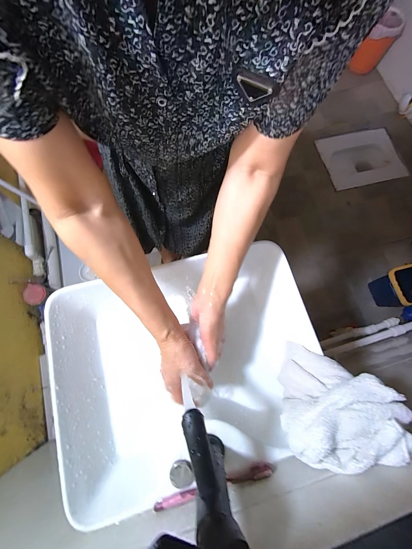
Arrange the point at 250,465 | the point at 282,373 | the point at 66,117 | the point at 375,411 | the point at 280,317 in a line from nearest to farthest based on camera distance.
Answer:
1. the point at 66,117
2. the point at 375,411
3. the point at 250,465
4. the point at 282,373
5. the point at 280,317

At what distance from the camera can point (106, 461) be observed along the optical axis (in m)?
0.420

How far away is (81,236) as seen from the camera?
28.5cm

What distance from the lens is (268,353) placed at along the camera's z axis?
501mm

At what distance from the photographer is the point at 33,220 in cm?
106.3

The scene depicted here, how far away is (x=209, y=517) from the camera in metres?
0.227

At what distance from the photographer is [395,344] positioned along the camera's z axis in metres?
1.035

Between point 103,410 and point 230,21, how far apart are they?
22.83 inches

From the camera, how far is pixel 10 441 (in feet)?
2.434

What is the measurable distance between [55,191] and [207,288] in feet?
0.797

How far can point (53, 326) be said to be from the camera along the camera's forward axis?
16.45 inches

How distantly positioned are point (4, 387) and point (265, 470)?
869 mm

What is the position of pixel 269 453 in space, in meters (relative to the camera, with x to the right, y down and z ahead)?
(0.102, 0.290, 0.371)

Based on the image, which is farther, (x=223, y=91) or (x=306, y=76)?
(x=223, y=91)

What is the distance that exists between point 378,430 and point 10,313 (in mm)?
1098

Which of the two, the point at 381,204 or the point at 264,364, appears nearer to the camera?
the point at 264,364

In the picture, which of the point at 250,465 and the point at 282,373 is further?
the point at 282,373

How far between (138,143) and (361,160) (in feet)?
6.162

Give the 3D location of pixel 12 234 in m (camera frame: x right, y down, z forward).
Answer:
(-0.898, -0.187, 1.066)

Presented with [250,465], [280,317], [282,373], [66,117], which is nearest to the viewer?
[66,117]

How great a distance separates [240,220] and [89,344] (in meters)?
0.392

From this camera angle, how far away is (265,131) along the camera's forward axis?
0.846 ft

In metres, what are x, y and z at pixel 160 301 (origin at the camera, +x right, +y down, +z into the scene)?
(-0.071, 0.042, 0.356)
